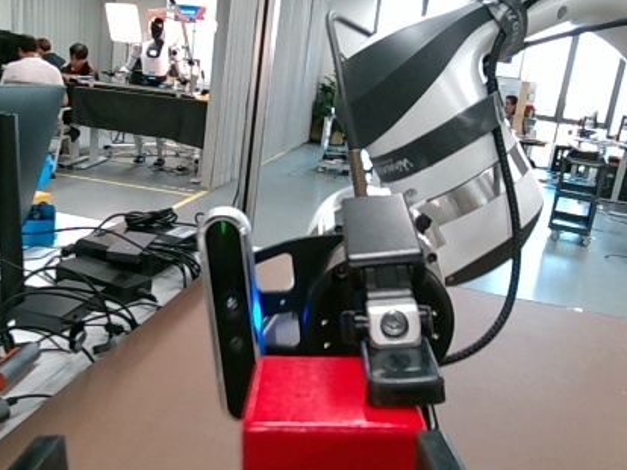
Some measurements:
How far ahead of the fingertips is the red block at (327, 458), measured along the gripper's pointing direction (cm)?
~1.8 centimetres
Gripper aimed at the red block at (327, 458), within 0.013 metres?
no
